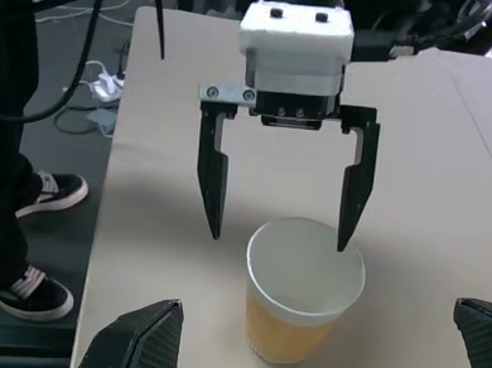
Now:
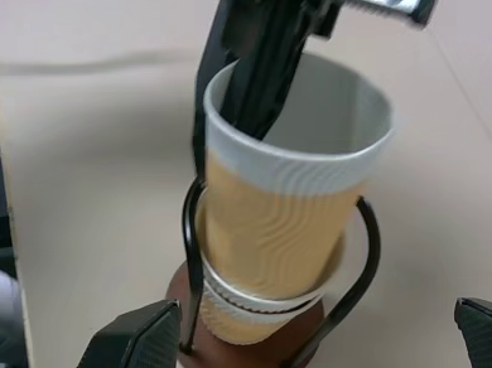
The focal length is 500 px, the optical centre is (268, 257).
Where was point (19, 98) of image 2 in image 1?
[111, 265]
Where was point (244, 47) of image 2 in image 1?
moved
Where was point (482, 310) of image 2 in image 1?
on the gripper
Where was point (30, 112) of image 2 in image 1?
[117, 281]
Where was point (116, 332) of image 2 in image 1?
on the gripper
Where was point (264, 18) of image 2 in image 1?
moved
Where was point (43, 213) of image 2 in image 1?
out of view
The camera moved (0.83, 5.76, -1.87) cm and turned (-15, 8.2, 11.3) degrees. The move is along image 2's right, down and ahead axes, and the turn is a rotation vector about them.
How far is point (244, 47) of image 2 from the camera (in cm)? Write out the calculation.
In image 1: it moved, so can't triangulate
Depth ≈ 17.8 cm
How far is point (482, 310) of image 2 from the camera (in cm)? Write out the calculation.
In image 1: it moves with the camera, so can't triangulate
Depth ≈ 9.6 cm
